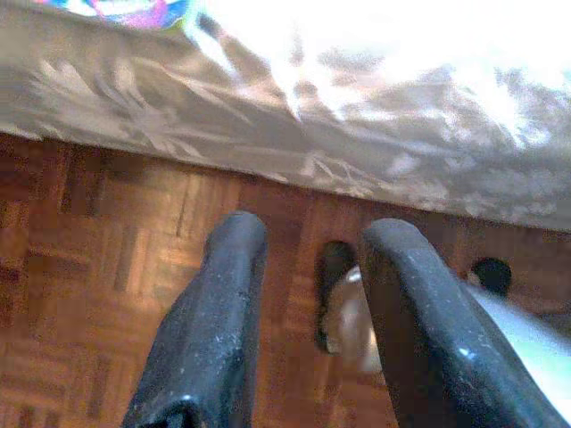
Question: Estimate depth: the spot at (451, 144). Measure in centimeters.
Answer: Somewhere near 26.0 cm.

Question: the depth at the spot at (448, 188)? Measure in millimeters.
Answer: 354 mm.

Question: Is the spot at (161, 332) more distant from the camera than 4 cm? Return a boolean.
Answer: True

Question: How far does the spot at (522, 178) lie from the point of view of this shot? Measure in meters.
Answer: The depth is 0.304 m.

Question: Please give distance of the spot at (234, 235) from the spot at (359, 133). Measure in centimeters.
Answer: About 20.0 cm apart.

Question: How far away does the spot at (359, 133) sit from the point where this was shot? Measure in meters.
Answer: 0.263 m or so.

